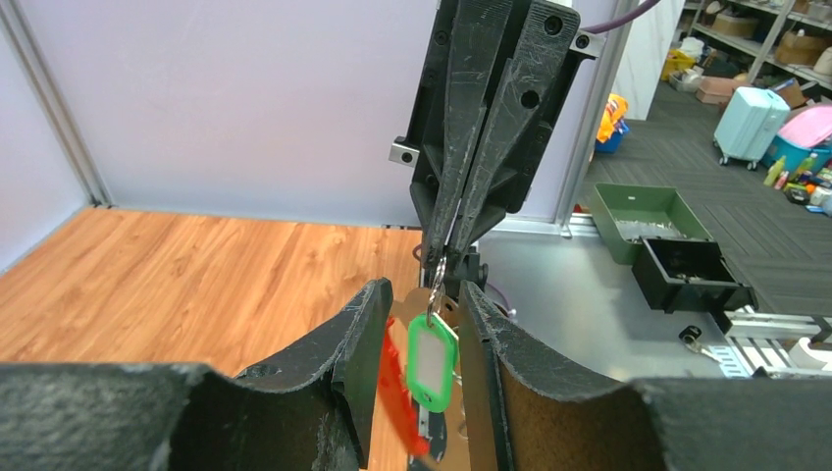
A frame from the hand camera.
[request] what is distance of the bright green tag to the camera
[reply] 15.5 cm
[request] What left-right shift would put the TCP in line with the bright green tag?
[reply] Right by 0.5 cm
